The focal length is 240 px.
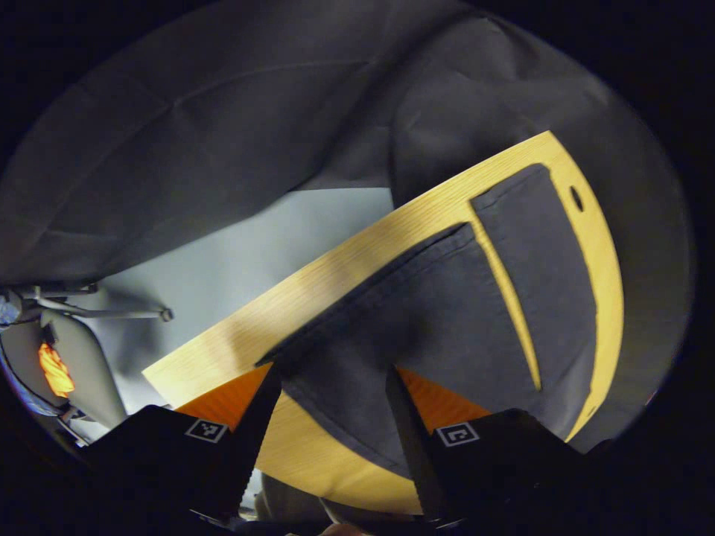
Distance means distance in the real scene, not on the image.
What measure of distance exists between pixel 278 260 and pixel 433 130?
83.1cm

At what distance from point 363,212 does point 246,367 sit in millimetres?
979

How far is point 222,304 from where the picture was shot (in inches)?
36.38

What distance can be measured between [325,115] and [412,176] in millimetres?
462

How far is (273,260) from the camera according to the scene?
98.4 centimetres

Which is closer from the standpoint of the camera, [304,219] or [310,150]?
[310,150]

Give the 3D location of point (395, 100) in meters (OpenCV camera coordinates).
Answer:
(0.124, -0.547, 0.518)

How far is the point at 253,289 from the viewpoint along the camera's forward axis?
959 millimetres

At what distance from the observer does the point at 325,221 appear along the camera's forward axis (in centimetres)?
103.2

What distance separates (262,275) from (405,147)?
0.816m

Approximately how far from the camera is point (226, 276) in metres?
0.936

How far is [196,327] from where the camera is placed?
0.890m

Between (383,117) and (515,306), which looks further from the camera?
(383,117)

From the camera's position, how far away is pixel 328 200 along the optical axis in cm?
103.6

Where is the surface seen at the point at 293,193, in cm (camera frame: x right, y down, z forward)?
(-28.2, -38.7, 100.3)

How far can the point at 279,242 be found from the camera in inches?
38.98

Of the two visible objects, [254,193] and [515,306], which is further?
[254,193]

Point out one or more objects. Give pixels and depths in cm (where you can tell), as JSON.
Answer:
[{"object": "pale floor", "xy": [248, 253], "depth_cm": 96.2}, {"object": "grey chair", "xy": [77, 357]}, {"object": "light wooden table", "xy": [322, 275]}]
